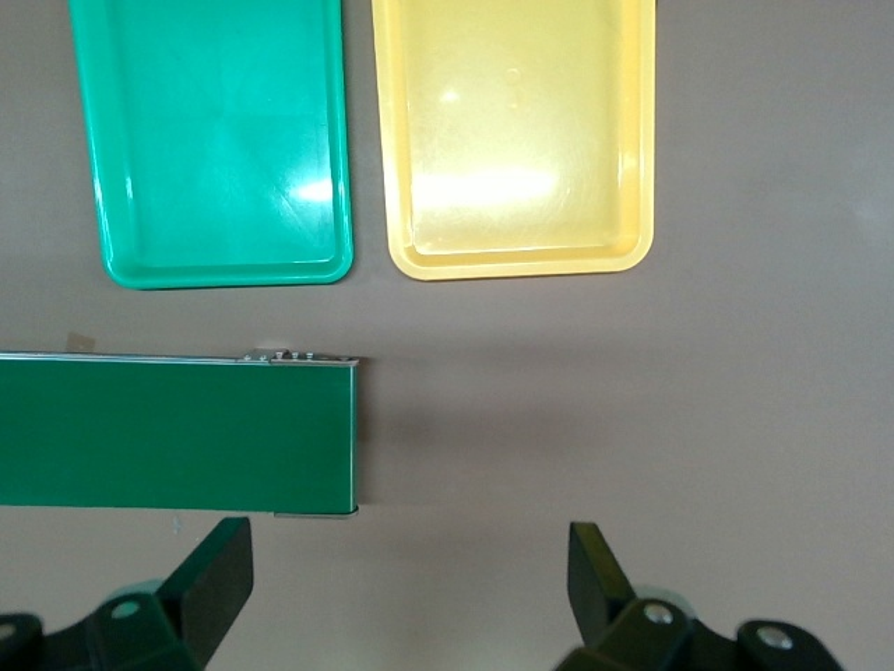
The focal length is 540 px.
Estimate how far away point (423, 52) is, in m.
0.533
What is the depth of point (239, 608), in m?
0.139
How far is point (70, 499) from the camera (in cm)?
52.8
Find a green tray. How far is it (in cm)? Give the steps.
Position in the image: (213, 97)
Opposite edges: (88, 147), (345, 134)
Apparent size = √((345 - 88)² + (147 - 134)²) = 257 px
Real size ≈ 25.1 cm
Distance from the camera = focal length × real size / apparent size = 540 × 25.1 / 257 = 52.7 cm
